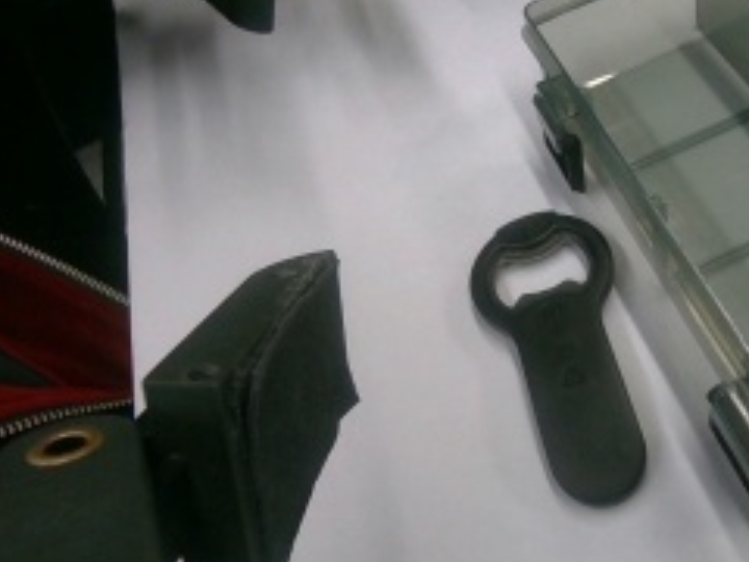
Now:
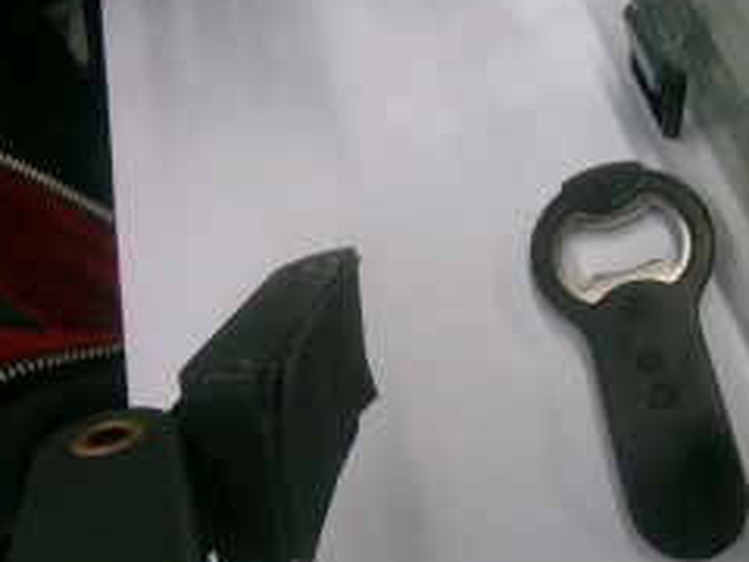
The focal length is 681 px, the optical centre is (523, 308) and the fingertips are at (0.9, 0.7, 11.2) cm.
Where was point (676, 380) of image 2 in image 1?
[584, 365]
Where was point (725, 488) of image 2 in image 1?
[628, 444]
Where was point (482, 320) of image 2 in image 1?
[433, 339]
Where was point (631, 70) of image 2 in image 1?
[545, 143]
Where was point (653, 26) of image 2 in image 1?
[552, 105]
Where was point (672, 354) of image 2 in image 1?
[580, 346]
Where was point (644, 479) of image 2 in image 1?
[563, 443]
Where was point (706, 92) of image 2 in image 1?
[598, 151]
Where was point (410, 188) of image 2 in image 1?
[375, 245]
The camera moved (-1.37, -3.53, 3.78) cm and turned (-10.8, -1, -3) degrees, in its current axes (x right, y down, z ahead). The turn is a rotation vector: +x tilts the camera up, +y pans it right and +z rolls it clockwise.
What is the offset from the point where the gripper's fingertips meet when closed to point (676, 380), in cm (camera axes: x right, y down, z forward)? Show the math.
In image 1: (584, 365)
Lens distortion: small
Corrected for the turn = (584, 365) rotated by (10.8, 1, 3) degrees = (596, 240)
Parallax in y = 240 − 380 = -140 px
Pixels from centre = 240 − 308 = -68 px
Depth = (focal length × move down − pixels from centre × move ahead) ÷ parallax = (681 × (-3.53) − (-68) × 3.78) ÷ (-140) = (-2403.93 − (-257.04)) ÷ (-140) = -2146.89 ÷ (-140) = 15.3 cm
Right of the camera = (x − centre x) × depth ÷ focal length = (676 − 523) × 15.3 ÷ 681 = 3.4 cm
Down from the camera = (y − centre y) × depth ÷ focal length = (380 − 308) × 15.3 ÷ 681 = 1.6 cm
Offset = (right, down, depth) − fingertips = (3.4, 1.6, 15.3) − (0.9, 0.7, 11.2) = (2.5, 0.9, 4.1) cm
Would the fingertips close on that exact spot? no
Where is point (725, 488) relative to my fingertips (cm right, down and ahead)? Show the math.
In image 1: (628, 444)
Lens distortion: small
Corrected for the turn = (628, 444) rotated by (10.8, 1, 3) degrees = (634, 320)
Parallax in y = 320 − 488 = -168 px
Pixels from centre = 320 − 308 = 12 px
Depth = (focal length × move down − pixels from centre × move ahead) ÷ parallax = (681 × (-3.53) − 12 × 3.78) ÷ (-168) = (-2403.93 − 45.36) ÷ (-168) = -2449.29 ÷ (-168) = 14.6 cm
Right of the camera = (x − centre x) × depth ÷ focal length = (725 − 523) × 14.6 ÷ 681 = 4.3 cm
Down from the camera = (y − centre y) × depth ÷ focal length = (488 − 308) × 14.6 ÷ 681 = 3.9 cm
Offset = (right, down, depth) − fingertips = (4.3, 3.9, 14.6) − (0.9, 0.7, 11.2) = (3.4, 3.2, 3.4) cm
Would the fingertips close on that exact spot? no
